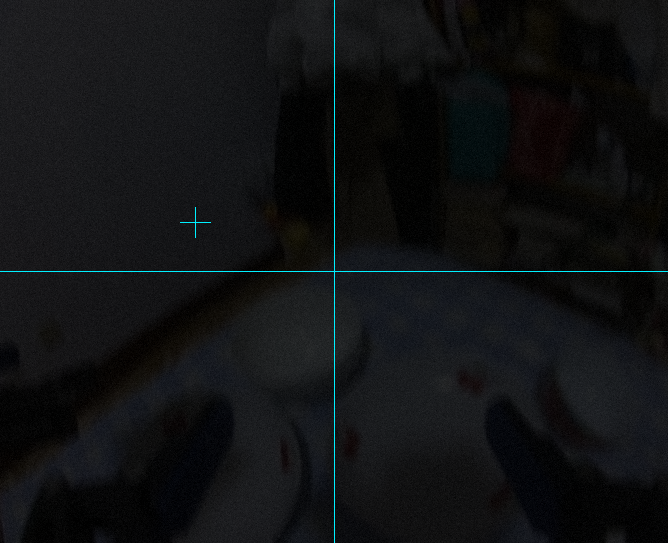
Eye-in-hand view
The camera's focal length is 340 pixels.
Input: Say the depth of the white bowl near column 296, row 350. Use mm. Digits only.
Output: 373
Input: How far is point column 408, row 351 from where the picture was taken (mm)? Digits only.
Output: 354
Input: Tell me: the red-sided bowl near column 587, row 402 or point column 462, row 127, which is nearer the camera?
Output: red-sided bowl near column 587, row 402
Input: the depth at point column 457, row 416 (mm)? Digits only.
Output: 276
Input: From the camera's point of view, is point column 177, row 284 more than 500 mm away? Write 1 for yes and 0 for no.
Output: 1
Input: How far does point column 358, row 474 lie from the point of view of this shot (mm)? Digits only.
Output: 241
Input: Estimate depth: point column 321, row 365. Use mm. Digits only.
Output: 351
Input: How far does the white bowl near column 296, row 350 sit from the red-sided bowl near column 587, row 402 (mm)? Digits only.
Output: 333
